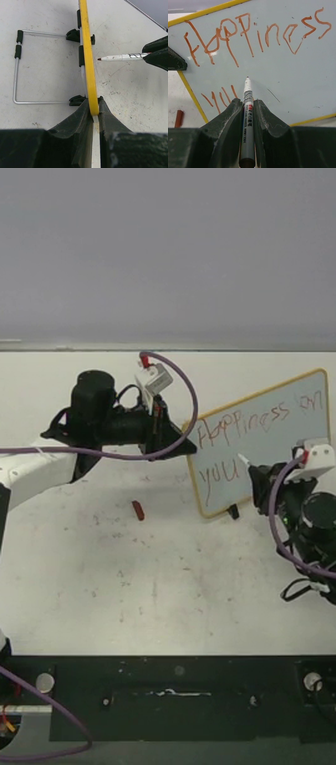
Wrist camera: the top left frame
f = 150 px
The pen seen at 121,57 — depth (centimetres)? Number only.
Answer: 20.6
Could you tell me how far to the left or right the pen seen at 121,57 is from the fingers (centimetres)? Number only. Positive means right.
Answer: 3.3
